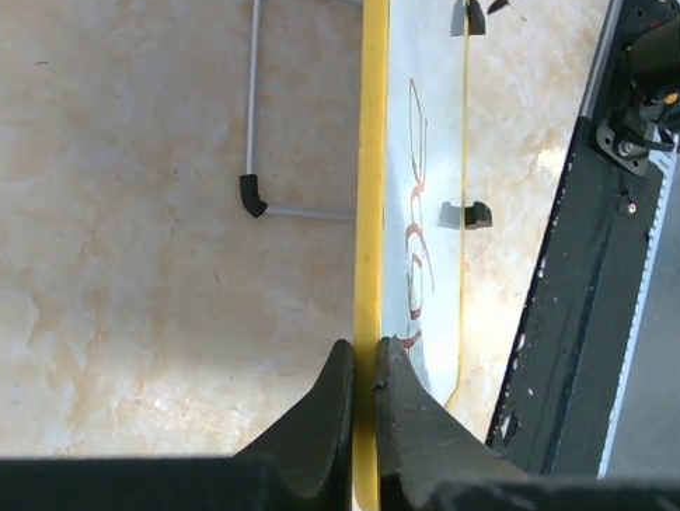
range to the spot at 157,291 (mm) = 338
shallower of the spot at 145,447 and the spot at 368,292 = spot at 368,292
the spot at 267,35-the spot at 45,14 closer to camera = spot at 45,14
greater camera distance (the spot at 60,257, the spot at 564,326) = spot at 564,326
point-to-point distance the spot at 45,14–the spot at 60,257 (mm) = 127
